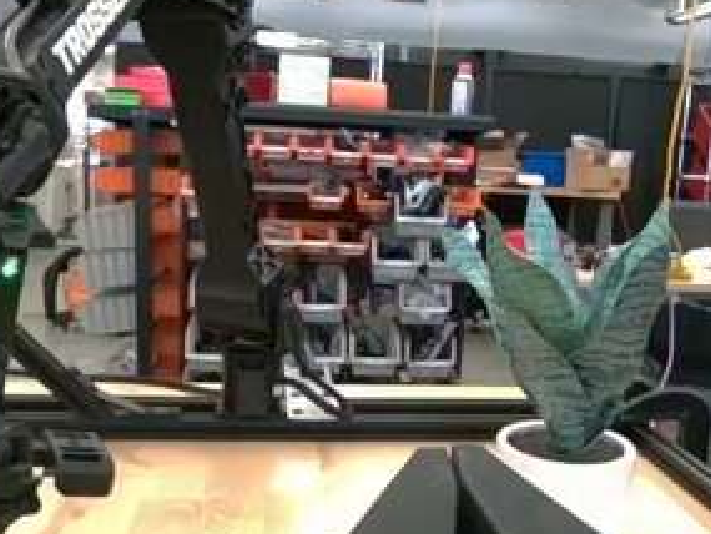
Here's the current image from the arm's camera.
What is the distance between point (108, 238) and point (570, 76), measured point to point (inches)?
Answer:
122.5 inches or so.
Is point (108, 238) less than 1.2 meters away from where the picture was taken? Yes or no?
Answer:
no
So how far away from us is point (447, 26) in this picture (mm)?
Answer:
The depth is 5024 millimeters.
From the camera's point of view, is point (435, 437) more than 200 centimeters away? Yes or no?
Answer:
no
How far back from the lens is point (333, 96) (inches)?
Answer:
It's 96.5 inches away.
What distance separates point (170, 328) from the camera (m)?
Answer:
Depth: 2.739 meters.
